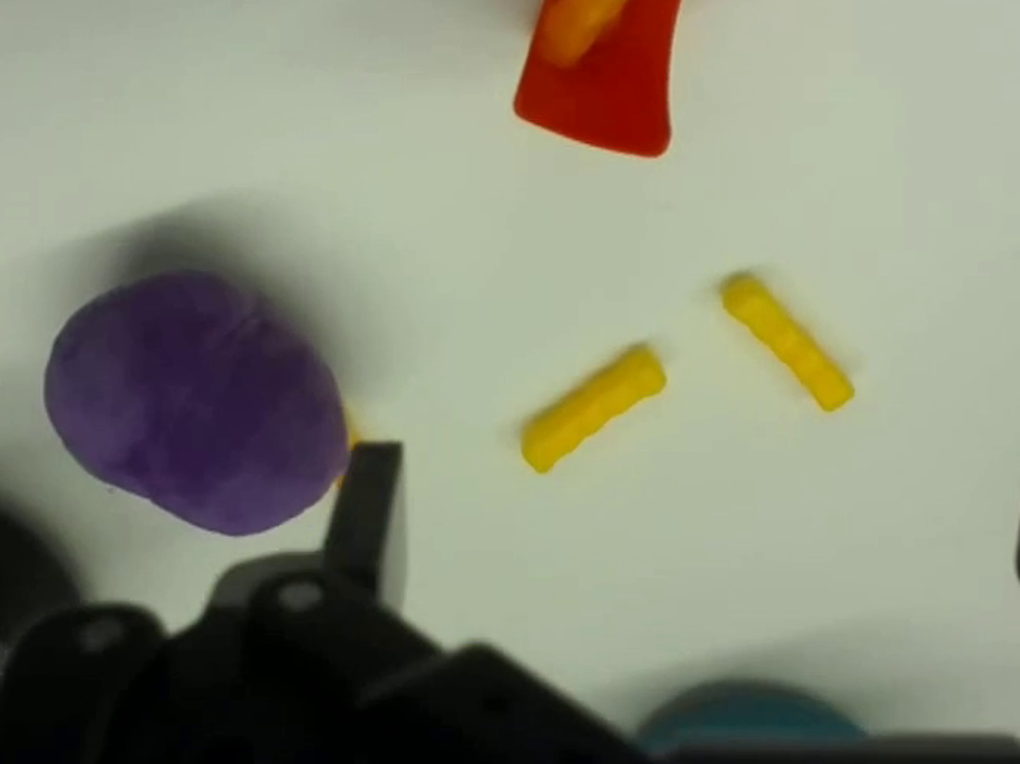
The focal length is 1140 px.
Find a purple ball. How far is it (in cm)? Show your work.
Pixel: (191, 395)
Edge pixels: (152, 501), (252, 294)
Size in pixels = √((252 - 152)² + (501 - 294)²) = 230 px
True size ≈ 6.3 cm
Distance = focal length × true size / size in pixels = 1140 × 6.3 / 230 = 31.2 cm
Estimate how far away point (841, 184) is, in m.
0.34
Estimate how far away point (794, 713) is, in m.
0.42
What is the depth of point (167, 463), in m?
0.30
